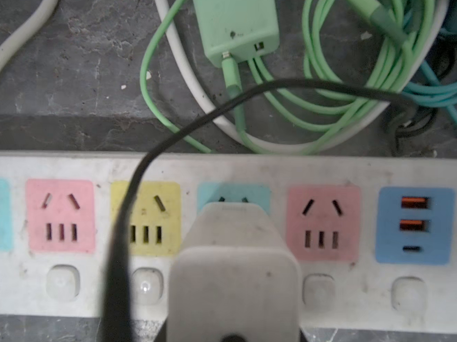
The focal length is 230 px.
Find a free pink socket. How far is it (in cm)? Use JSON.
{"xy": [58, 201], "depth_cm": 11.1}
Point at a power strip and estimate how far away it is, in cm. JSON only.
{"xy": [376, 221], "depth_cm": 10.7}
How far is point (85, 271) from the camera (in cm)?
11.4
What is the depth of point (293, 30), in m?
0.144
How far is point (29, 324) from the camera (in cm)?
14.8
